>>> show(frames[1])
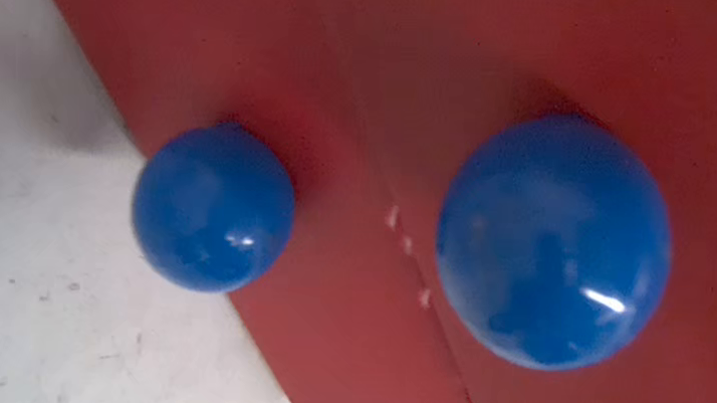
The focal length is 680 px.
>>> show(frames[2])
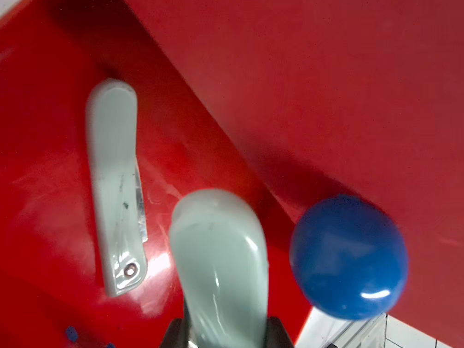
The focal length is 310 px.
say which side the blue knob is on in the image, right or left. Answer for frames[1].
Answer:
right
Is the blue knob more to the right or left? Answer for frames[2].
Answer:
right
